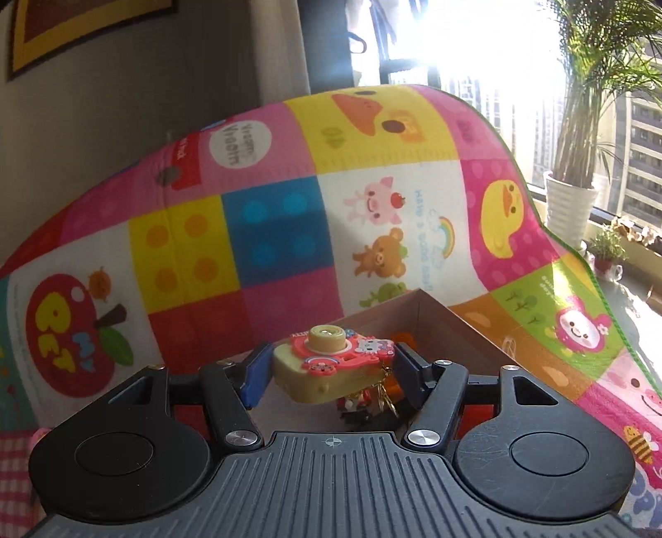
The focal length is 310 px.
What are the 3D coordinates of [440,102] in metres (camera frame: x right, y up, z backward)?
(0.160, 0.251, -0.386)

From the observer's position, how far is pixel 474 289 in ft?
1.262

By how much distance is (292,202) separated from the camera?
30.4 centimetres

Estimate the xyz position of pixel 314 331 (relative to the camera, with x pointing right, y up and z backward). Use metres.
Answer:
(-0.008, -0.027, -0.140)

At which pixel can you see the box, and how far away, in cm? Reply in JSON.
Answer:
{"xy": [422, 298], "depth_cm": 25.8}

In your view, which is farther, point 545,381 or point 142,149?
point 142,149

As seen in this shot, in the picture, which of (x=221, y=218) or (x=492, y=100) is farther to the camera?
(x=492, y=100)

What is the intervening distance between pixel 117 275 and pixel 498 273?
1.553ft

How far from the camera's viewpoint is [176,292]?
269 millimetres

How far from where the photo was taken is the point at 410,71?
89.37 inches

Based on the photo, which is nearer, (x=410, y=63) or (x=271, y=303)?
(x=271, y=303)

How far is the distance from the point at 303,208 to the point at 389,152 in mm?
127

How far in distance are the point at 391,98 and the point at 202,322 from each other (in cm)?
36.8

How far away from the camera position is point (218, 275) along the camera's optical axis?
0.283m

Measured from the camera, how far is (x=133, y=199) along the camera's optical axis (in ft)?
0.882

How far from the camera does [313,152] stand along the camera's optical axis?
316 millimetres

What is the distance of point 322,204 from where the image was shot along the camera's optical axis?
1.028ft

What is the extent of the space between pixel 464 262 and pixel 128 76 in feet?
3.731
